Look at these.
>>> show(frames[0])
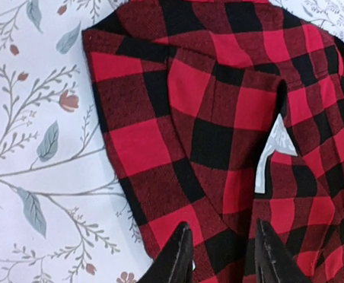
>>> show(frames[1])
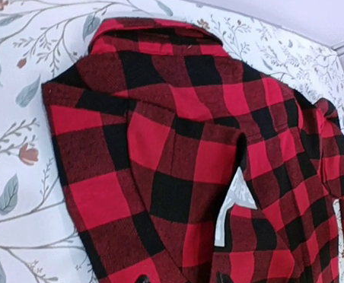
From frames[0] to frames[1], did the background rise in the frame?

no

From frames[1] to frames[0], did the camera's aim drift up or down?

down

